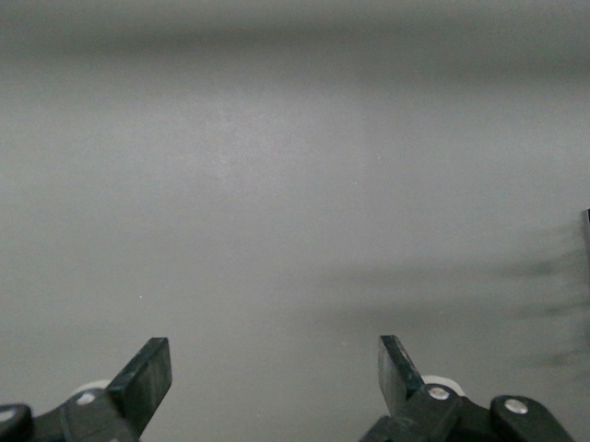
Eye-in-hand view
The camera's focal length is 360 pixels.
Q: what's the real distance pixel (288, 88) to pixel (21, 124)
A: Roughly 0.41 meters.
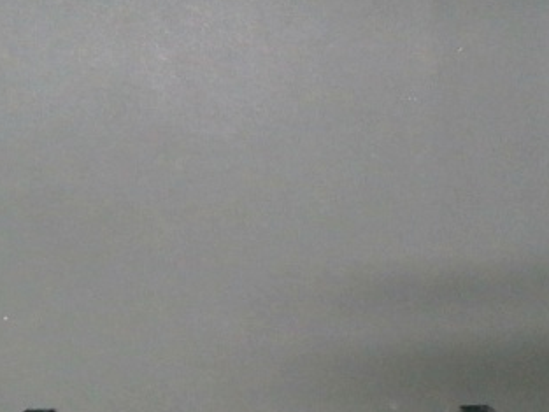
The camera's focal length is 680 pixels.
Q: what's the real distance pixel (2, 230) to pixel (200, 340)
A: Roughly 0.19 meters.
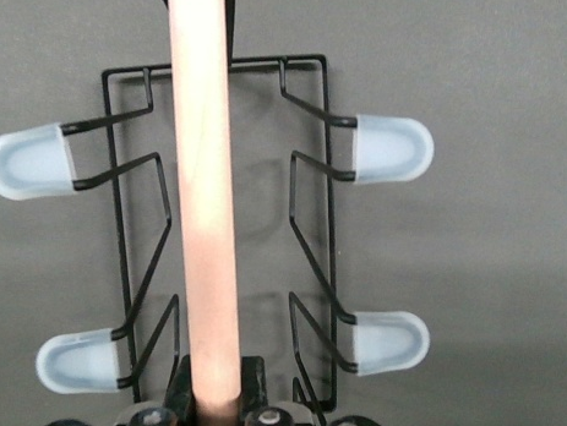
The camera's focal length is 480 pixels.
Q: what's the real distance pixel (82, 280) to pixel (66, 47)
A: Roughly 0.15 meters.
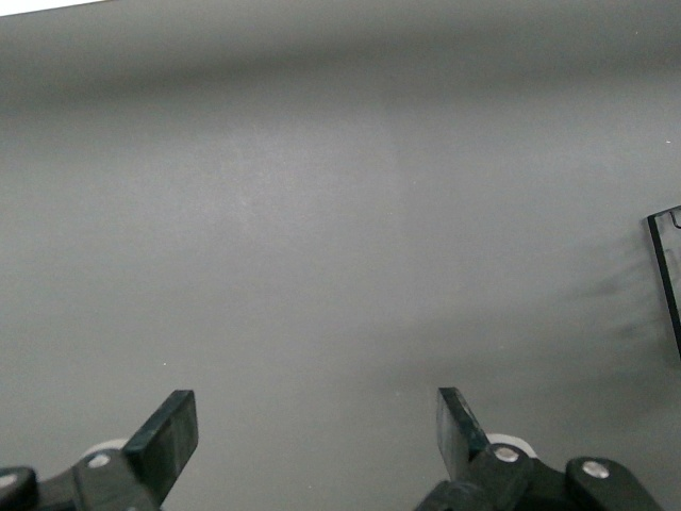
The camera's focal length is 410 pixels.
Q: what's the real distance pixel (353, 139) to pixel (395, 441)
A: Roughly 0.42 meters.
